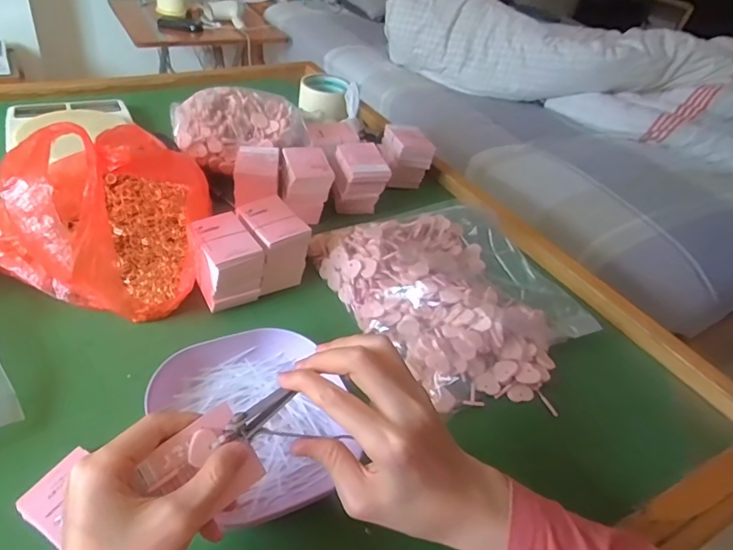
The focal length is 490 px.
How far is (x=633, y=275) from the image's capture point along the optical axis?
41.09 inches

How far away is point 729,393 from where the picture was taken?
1.557 feet

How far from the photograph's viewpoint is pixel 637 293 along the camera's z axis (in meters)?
1.06

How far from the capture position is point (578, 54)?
4.108ft

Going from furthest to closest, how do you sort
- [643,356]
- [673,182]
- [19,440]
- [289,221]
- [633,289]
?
[673,182]
[633,289]
[643,356]
[289,221]
[19,440]

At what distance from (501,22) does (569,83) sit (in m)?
0.23

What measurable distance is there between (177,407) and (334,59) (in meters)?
1.39

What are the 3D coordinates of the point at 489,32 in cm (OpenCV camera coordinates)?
(30.5, -63.4, 130.1)

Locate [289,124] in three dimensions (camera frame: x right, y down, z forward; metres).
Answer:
(-0.096, -0.181, 0.568)

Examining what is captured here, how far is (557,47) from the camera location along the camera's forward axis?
4.138 feet

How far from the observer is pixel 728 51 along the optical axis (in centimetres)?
132.2

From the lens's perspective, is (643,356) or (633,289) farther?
(633,289)

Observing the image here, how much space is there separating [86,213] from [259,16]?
1792mm

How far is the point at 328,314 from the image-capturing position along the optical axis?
46.9 centimetres

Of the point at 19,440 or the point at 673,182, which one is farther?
the point at 673,182

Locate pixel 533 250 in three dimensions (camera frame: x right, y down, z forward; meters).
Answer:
(0.185, -0.030, 0.599)

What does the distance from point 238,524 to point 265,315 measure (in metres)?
0.19

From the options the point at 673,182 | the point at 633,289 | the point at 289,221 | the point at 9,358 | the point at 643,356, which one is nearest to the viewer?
the point at 9,358

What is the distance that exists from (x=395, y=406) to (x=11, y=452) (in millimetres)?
281

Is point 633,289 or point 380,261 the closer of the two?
point 380,261

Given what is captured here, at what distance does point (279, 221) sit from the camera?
1.517ft

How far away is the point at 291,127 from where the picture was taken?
570 millimetres

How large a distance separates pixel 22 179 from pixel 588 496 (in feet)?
1.78
